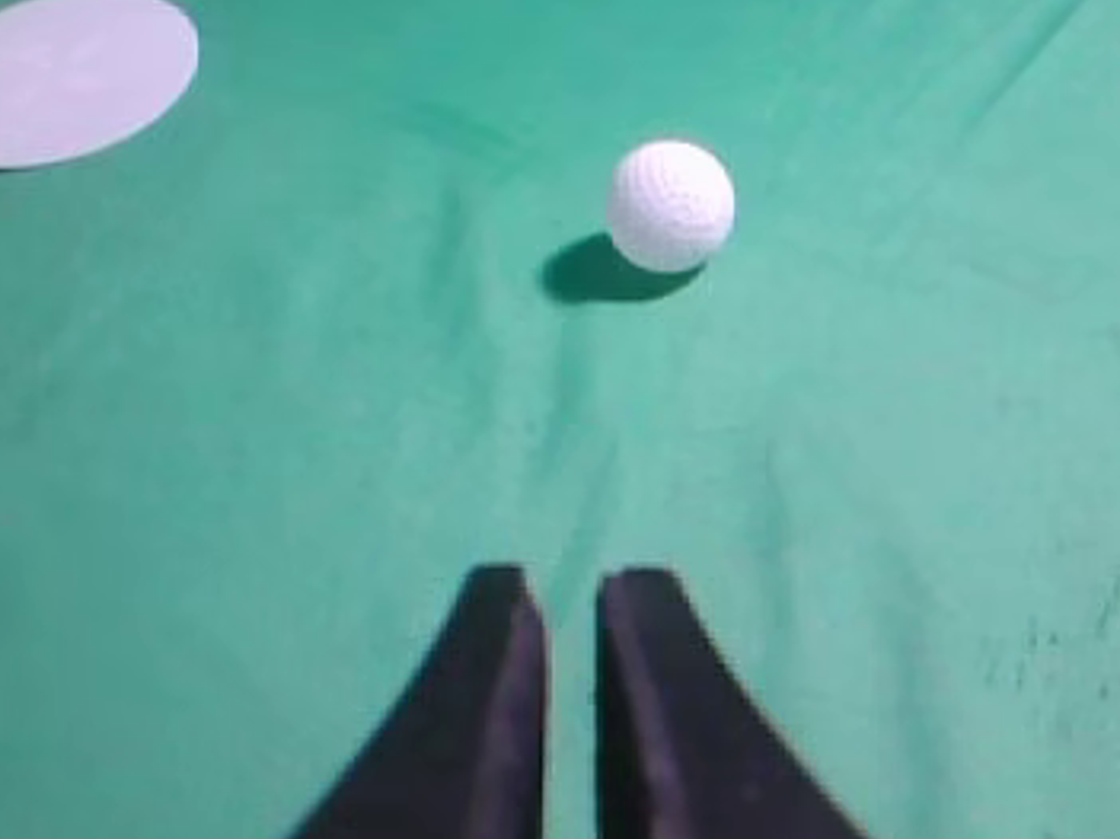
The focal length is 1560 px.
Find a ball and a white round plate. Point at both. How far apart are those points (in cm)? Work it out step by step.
Ball: pixel (671, 189), depth ~ 47.0 cm
White round plate: pixel (68, 71), depth ~ 69.2 cm
Gap in the image plane ~ 25.7 cm
Depth gap = 69.2 - 47.0 = 22.2 cm
Straight-line distance = sqrt(gap in the image plane**2 + depth gap**2) = sqrt(25.7**2 + 22.2**2) = 34.0 cm
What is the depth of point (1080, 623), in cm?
35.8
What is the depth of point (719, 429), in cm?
43.2
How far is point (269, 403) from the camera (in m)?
0.482
